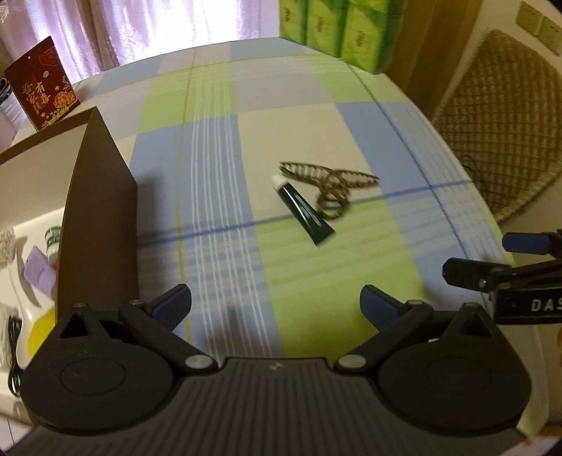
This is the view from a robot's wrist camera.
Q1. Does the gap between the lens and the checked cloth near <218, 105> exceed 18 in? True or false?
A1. false

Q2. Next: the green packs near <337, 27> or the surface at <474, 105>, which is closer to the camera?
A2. The closer one is the green packs near <337, 27>.

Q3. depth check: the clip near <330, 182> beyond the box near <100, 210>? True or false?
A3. true

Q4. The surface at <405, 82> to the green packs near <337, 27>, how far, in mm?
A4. Roughly 432 mm in a straight line.

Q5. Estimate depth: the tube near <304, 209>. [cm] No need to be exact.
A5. Depth: 26 cm.

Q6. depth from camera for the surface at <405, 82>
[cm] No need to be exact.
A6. It's about 69 cm away.

